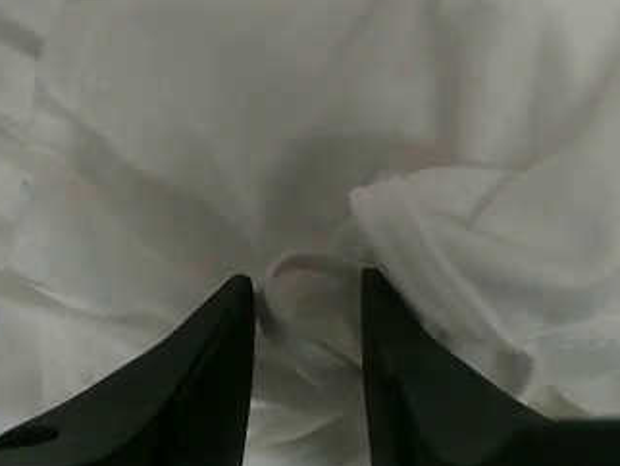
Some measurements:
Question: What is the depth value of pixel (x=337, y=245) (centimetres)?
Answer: approx. 14cm

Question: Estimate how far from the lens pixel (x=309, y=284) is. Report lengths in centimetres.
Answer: approx. 14cm

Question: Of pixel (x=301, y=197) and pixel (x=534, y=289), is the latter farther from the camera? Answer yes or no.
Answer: no

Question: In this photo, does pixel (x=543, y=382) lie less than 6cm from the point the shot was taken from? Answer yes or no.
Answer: no

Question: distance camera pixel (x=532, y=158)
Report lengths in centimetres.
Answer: approx. 13cm

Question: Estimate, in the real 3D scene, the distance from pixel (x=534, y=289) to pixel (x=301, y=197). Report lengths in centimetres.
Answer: approx. 5cm

